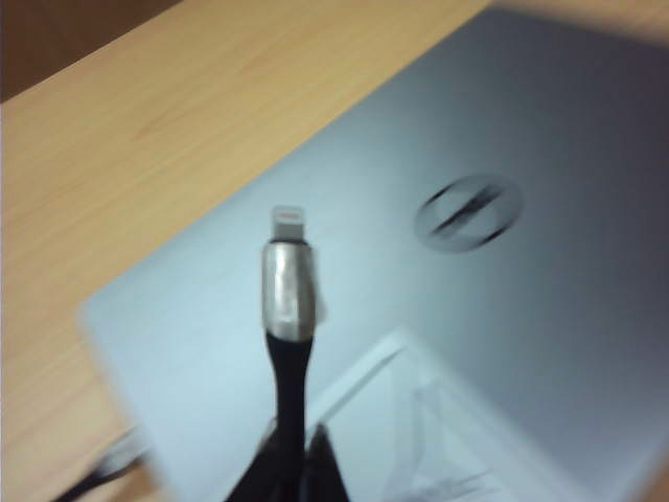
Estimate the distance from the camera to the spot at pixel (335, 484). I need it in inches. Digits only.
3.1
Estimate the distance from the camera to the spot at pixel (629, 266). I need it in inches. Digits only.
7.3
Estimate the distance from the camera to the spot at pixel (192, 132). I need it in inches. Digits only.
14.3
